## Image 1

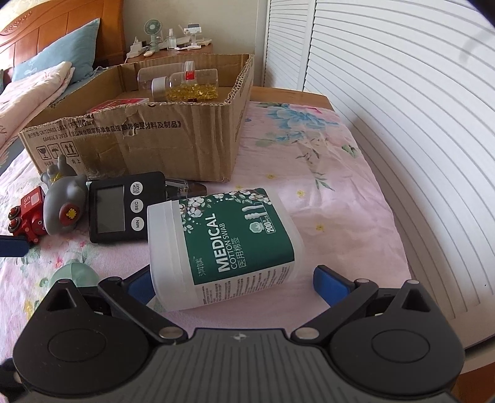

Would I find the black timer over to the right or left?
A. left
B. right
A. left

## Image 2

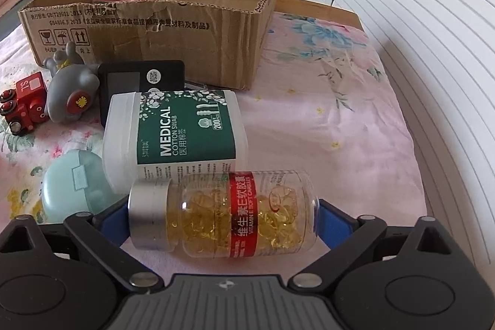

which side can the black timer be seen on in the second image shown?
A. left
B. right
A. left

